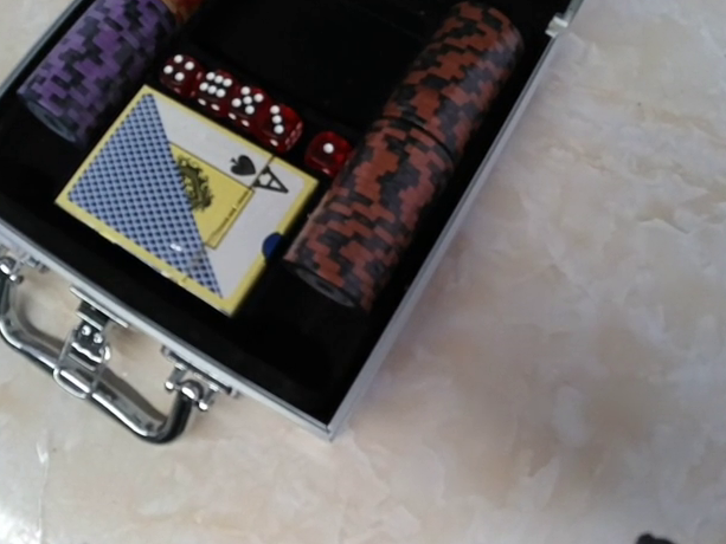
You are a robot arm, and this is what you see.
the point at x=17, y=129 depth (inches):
9.5
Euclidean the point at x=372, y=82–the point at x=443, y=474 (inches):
6.8
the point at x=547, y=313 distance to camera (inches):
10.2
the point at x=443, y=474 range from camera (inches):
9.4
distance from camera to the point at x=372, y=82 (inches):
10.5
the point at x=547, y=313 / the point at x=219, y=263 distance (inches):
5.5
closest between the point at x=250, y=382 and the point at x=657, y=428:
point at x=250, y=382
